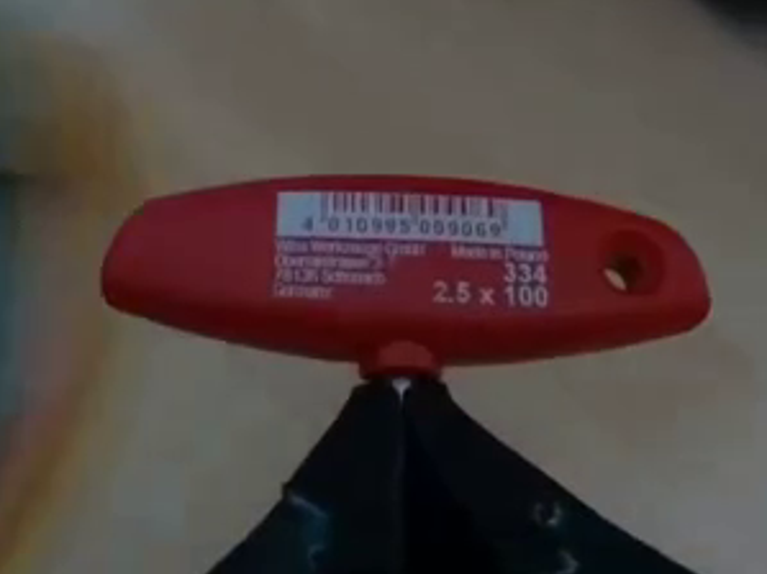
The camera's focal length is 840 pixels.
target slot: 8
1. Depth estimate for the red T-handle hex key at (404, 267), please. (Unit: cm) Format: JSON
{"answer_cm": 10.5}
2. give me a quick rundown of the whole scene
A red T-shaped handle with a barcode and white printing sits at the tip of a dark gripper. The background is a blurry beige surface with a multicoloured patch along the left side. The image is dim and a bit soft.
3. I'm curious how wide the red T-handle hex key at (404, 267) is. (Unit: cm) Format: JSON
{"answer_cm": 2.3}
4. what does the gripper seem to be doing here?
Gripping or picking up a T-handle tool
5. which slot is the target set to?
Slot 8
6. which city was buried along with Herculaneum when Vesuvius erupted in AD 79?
Pompeii
